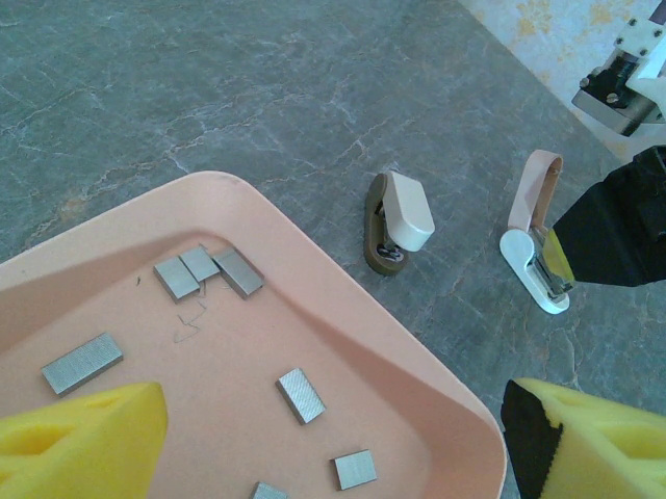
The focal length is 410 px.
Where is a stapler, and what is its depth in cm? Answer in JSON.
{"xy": [399, 217], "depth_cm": 22.5}
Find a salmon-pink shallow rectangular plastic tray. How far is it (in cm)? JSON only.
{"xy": [86, 283], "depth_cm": 16.7}
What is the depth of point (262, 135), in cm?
27.6
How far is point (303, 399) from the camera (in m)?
0.18
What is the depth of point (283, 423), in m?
0.18
